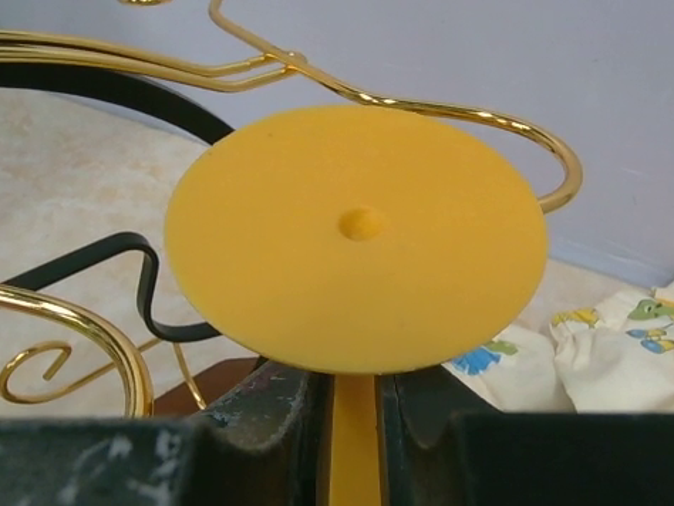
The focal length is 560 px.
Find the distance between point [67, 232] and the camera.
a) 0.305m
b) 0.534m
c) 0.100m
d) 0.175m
b
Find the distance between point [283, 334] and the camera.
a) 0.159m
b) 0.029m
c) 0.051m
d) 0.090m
d
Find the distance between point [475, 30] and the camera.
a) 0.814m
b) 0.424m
b
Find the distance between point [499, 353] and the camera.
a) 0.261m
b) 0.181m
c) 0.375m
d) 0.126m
c
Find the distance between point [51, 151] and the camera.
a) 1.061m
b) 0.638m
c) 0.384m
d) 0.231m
b
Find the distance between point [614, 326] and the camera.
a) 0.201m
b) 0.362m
b
